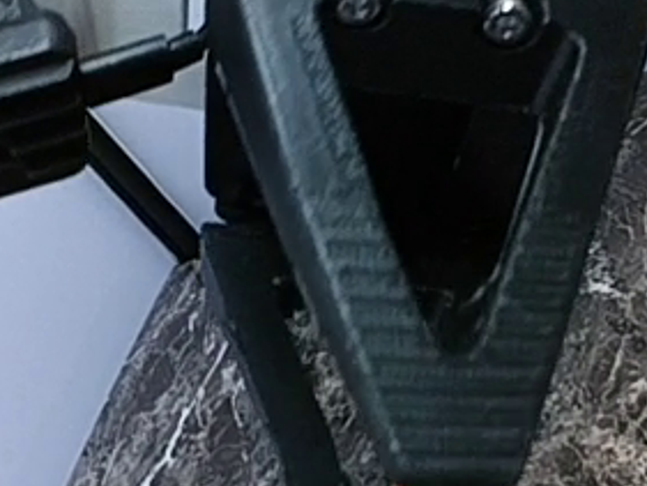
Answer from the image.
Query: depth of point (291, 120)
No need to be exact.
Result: Measured from the camera, point (291, 120) is 9 centimeters away.
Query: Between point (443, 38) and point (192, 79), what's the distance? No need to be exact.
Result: Straight-line distance, point (443, 38) to point (192, 79): 5 centimeters.
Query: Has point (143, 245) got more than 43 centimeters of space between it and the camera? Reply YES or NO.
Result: YES
